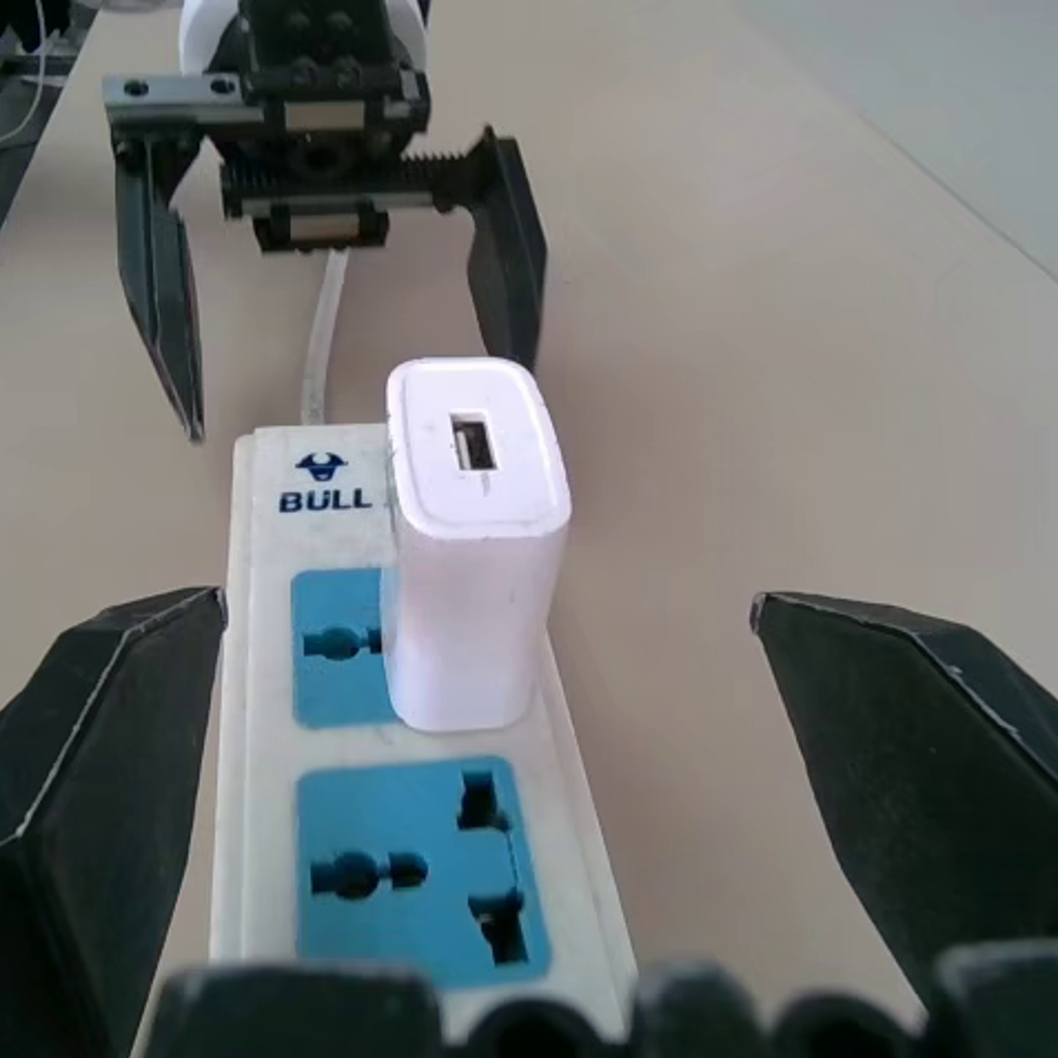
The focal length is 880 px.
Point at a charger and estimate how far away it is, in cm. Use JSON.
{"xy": [477, 542], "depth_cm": 11.5}
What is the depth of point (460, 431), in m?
0.13
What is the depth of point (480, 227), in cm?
23.5
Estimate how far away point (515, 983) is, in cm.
11.6
